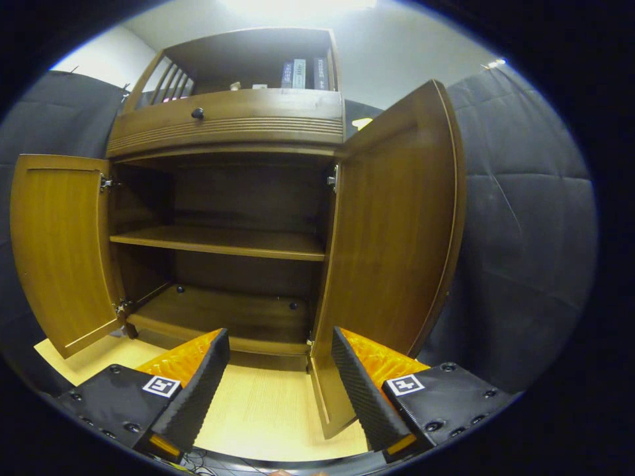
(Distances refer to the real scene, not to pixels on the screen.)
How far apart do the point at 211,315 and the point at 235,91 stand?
25.34 inches

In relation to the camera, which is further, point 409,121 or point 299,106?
point 299,106

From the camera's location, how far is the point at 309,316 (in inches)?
24.69

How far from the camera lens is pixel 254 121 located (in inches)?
11.68

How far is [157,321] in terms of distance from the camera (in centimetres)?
40.2

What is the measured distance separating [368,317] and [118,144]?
0.578m

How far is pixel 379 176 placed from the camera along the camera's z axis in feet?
0.638

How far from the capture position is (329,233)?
36.2 centimetres

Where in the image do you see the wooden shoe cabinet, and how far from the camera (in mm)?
(227, 125), 292 mm

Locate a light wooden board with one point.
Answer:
(266,410)

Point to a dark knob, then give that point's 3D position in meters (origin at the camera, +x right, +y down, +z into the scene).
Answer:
(197, 114), at (-0.196, -0.253, 0.266)

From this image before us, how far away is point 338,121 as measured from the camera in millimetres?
316

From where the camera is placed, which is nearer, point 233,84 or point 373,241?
point 373,241

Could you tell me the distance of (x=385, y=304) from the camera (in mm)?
169

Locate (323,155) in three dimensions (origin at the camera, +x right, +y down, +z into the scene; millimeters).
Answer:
(14, -159, 336)

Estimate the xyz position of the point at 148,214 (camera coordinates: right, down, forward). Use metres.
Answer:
(-0.484, -0.083, 0.467)

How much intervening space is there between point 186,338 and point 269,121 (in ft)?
1.830

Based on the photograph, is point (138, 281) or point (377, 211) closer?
point (377, 211)

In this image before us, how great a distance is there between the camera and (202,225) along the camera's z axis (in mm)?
634

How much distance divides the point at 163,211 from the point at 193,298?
35.1cm
